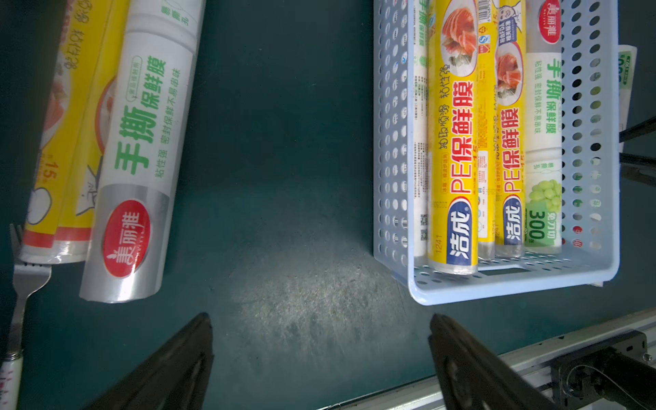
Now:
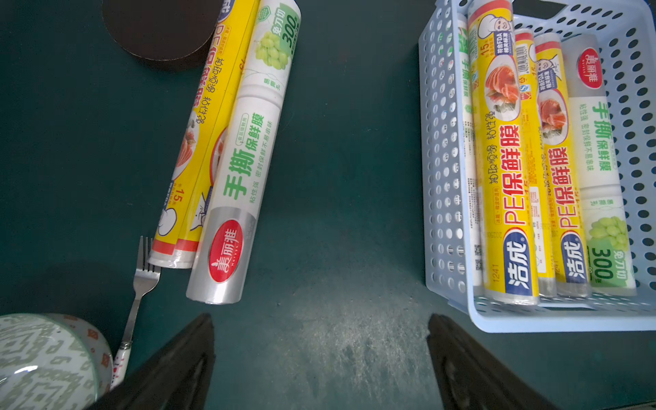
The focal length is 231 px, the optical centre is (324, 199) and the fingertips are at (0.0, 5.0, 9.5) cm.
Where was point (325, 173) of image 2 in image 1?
[261, 137]
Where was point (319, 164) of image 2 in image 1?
[253, 126]
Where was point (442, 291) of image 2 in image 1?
[387, 263]
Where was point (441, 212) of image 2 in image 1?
[389, 181]
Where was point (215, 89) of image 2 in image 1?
[89, 18]
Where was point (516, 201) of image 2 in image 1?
[463, 168]
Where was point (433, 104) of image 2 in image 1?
[385, 54]
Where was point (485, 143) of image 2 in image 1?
[438, 102]
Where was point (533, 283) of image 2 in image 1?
[473, 251]
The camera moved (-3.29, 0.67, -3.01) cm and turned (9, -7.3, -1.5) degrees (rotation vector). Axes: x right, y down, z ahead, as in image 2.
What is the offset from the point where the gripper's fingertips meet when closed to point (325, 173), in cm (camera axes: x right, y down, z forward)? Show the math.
In image 1: (261, 137)
Lens distortion: small
With the camera's turn undone = (261, 137) rotated by (-9, 7.3, 1.5) degrees = (294, 175)
Disparity in x = 294 − 325 = -31 px
Pixels from centre = 294 − 324 = -30 px
Depth = (focal length × move right − pixels from centre × move ahead) / disparity = (231 × (-3.29) − (-30) × (-3.01)) / (-31) = (-759.99 − 90.3) / (-31) = -850.29 / (-31) = 27.4 cm
Right of the camera ≈ 0.1 cm
Down from the camera ≈ -2.8 cm
From the fingertips = (right, down, depth) − fingertips = (0.1, -2.8, 27.4) − (0.0, 5.0, 9.5) = (0.1, -7.8, 17.9) cm
Between the fingers? no
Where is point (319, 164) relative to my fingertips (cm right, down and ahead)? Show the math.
In image 1: (253, 126)
Lens distortion: small
With the camera's turn undone = (253, 126) rotated by (-9, 7.3, 1.5) degrees = (287, 165)
Disparity in x = 287 − 319 = -32 px
Pixels from centre = 287 − 324 = -37 px
Depth = (focal length × move right − pixels from centre × move ahead) / disparity = (231 × (-3.29) − (-37) × (-3.01)) / (-32) = (-759.99 − 111.37) / (-32) = -871.36 / (-32) = 27.2 cm
Right of the camera ≈ -0.6 cm
Down from the camera ≈ -3.8 cm
From the fingertips = (right, down, depth) − fingertips = (-0.6, -3.8, 27.2) − (0.0, 5.0, 9.5) = (-0.6, -8.8, 17.7) cm
Between the fingers? no
